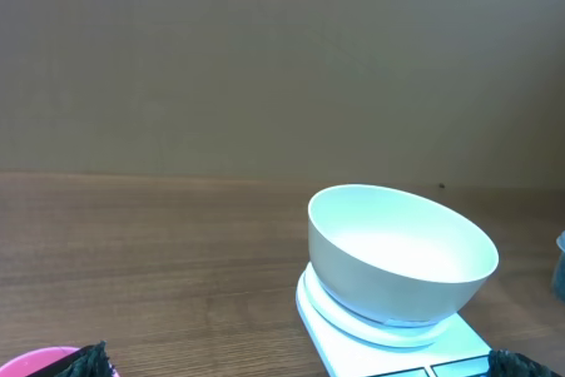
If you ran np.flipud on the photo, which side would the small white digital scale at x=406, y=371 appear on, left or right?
Right
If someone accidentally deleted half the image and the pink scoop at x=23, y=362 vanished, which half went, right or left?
Left
